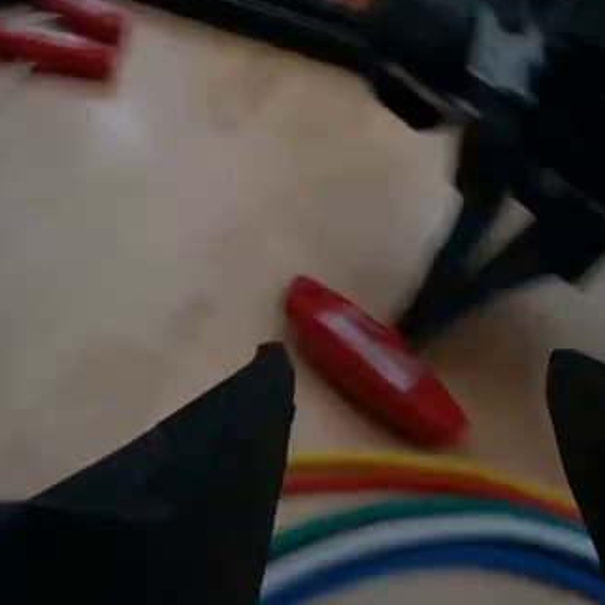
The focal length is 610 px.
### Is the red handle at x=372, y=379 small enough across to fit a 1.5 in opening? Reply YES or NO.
YES

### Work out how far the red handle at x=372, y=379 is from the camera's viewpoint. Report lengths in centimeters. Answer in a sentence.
The z-distance from the camera to the red handle at x=372, y=379 is 19 cm.

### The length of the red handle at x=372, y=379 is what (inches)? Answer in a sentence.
Taking its longest dimension, the red handle at x=372, y=379 measures about 3 in.

